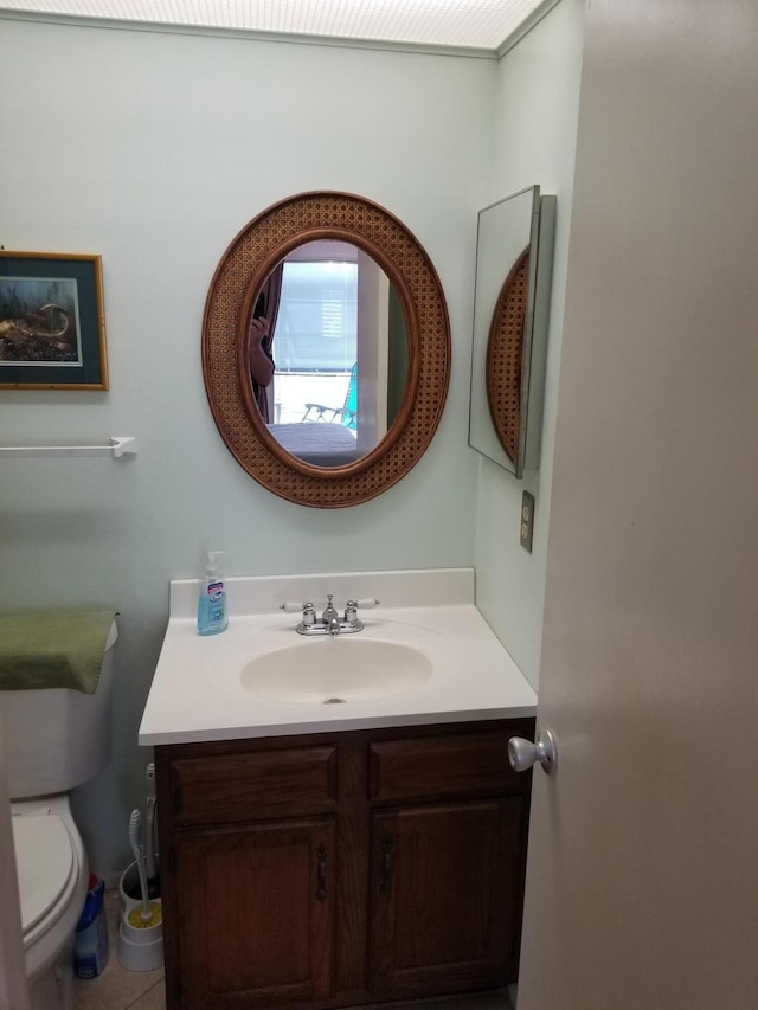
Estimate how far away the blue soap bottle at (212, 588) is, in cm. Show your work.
Edges: (212, 551), (212, 635)
True span parallel to the image plane ≈ 20.4 cm
Span in the image = 635 - 551 = 84 px
Focal length ≈ 770 px
Distance from the camera = focal length · true span / span in the image = 770 · 20.4 / 84 = 187.0 cm
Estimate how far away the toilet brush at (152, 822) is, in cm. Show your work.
Edges: (149, 762), (153, 883)
True span parallel to the image plane ≈ 31.3 cm
Span in the image = √((153 - 149)² + (883 - 762)²) = 121 px
Distance from the camera = focal length · true span / span in the image = 770 · 31.3 / 121 = 199.2 cm
